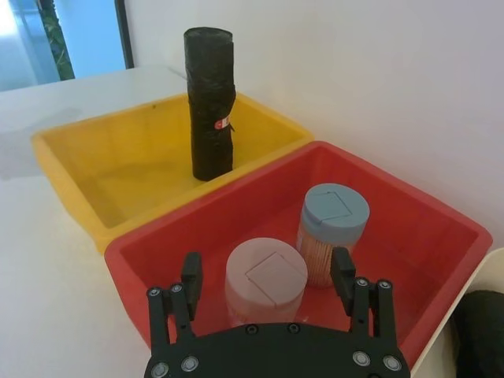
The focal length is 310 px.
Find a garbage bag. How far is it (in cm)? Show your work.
Location: (211, 101)
Edges: (189, 105), (234, 102)
Size in pixels = √((234 − 189)² + (105 − 102)²) = 45 px
Physical size ≈ 4.6 cm
Distance = focal length × physical size ÷ size in pixels = 310 × 4.6 ÷ 45 = 31.7 cm
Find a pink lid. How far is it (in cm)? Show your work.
Location: (266, 276)
Edges: (225, 282), (307, 277)
Size in pixels = √((307 − 225)² + (282 − 277)²) = 82 px
Physical size ≈ 4.8 cm
Distance = focal length × physical size ÷ size in pixels = 310 × 4.8 ÷ 82 = 18.1 cm
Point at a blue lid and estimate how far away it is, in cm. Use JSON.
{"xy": [337, 211], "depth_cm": 22.9}
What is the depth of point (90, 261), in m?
0.279
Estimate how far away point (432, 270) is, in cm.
27.9
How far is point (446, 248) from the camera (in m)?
0.264
